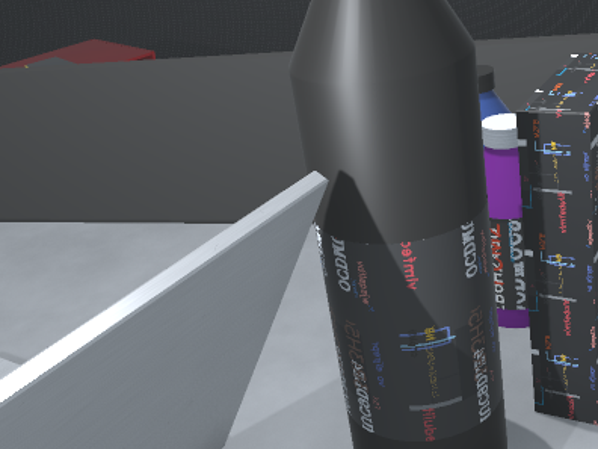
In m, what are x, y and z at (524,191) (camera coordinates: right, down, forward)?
(0.118, -0.017, 0.455)

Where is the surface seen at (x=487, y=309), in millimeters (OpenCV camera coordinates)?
(94, 43, 439)

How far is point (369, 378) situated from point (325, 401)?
0.12 m

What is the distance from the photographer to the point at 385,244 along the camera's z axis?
40.5cm

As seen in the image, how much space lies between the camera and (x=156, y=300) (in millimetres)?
313

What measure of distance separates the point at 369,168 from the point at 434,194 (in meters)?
0.03

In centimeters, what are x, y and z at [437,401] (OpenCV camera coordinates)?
(6.9, 8.9, 44.2)

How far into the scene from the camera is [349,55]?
0.38 metres

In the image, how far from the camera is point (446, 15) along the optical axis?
1.262 ft

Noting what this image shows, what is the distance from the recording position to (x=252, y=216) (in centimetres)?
35.4

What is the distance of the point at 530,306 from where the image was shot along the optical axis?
1.591ft

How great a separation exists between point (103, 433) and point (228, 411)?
14.4 centimetres

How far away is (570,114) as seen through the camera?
1.385ft

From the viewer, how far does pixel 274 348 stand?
0.63m

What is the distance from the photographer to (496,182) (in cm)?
55.9
